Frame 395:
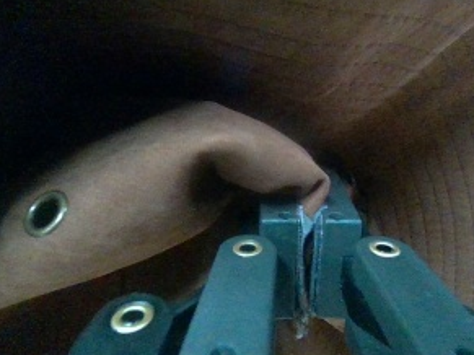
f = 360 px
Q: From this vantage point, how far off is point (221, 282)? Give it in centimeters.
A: 6.7 cm
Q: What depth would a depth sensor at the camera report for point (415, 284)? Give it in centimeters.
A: 6.3 cm
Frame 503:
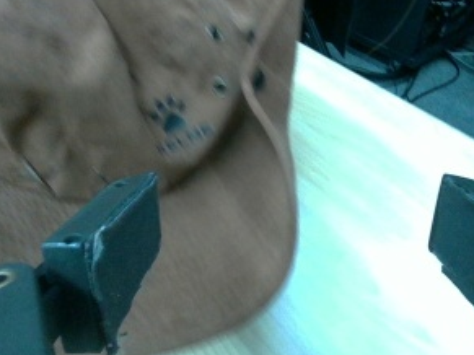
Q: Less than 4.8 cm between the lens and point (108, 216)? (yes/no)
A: no
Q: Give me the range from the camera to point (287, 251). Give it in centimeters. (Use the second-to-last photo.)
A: 8.7 cm
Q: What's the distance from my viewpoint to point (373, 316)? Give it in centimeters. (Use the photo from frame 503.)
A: 27.6 cm
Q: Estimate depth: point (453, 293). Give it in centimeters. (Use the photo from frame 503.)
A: 28.5 cm
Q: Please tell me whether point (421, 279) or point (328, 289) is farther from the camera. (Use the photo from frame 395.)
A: point (328, 289)
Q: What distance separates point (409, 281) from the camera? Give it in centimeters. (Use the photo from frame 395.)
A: 6.4 cm
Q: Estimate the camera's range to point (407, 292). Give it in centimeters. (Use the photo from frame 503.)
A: 28.8 cm
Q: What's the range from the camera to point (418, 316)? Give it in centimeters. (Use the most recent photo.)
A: 27.4 cm
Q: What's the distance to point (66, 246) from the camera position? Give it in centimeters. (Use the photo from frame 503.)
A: 6.5 cm
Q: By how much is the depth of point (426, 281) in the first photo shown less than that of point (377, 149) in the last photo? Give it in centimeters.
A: 34.6 cm
